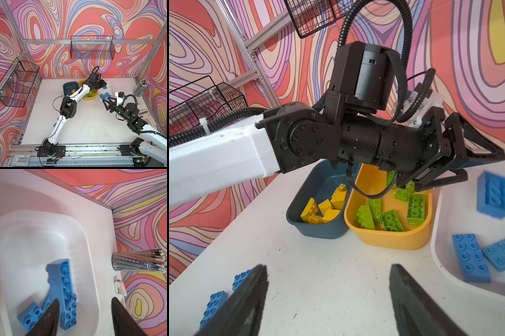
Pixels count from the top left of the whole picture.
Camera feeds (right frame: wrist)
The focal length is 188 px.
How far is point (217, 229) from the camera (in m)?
0.721
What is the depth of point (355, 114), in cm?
22.9
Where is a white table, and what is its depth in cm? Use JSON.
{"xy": [329, 247], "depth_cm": 43.0}
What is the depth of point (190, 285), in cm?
52.5
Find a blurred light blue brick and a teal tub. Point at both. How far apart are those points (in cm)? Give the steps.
Blurred light blue brick: pixel (493, 195), depth ≈ 29.5 cm
Teal tub: pixel (314, 229), depth ≈ 42.1 cm
Offset across the image ≈ 30.2 cm
Depth offset = 42.1 - 29.5 = 12.6 cm
Total distance = √(offset across the image² + depth offset²) = √(30.2² + 12.6²) = 32.7 cm
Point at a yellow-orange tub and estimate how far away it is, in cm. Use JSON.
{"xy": [387, 239], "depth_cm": 33.3}
